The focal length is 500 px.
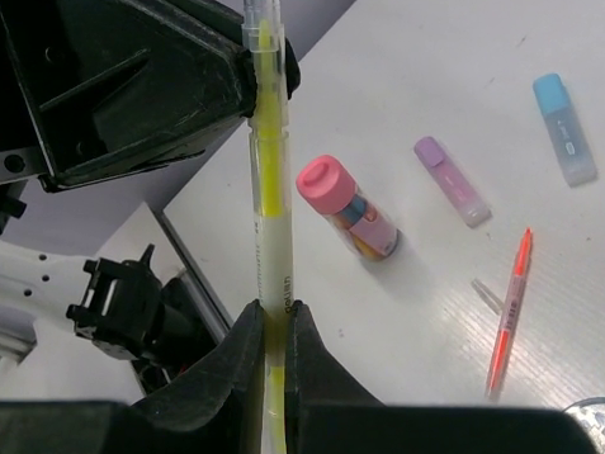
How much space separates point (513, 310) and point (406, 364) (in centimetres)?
9.7

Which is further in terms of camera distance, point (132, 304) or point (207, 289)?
point (207, 289)

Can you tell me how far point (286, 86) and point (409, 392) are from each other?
34.2 centimetres

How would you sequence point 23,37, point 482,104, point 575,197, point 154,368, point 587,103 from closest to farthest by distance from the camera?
point 23,37, point 575,197, point 587,103, point 482,104, point 154,368

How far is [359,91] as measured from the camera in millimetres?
636

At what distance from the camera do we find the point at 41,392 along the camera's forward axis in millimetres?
688

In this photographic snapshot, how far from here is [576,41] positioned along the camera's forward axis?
490mm

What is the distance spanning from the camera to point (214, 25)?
125 mm

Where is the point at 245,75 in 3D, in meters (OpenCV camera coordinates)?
(-0.013, -0.034, 0.115)

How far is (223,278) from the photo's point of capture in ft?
1.974

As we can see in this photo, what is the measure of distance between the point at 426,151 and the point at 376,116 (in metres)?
0.113

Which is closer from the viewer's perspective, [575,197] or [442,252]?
[575,197]

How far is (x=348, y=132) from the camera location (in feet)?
1.999

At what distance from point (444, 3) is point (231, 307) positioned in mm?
456

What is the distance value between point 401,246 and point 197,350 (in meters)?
0.250

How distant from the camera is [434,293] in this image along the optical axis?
0.438 meters

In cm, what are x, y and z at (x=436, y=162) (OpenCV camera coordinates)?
(13.1, -6.2, 49.0)

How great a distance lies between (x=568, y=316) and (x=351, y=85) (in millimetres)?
400

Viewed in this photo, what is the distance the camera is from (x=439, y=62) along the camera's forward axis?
582 mm

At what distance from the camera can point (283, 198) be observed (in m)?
0.127

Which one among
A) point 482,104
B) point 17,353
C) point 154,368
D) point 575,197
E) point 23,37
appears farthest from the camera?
point 17,353

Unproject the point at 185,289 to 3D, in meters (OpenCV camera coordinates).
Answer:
(-0.145, 0.078, 0.614)

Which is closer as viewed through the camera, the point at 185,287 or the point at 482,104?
the point at 482,104
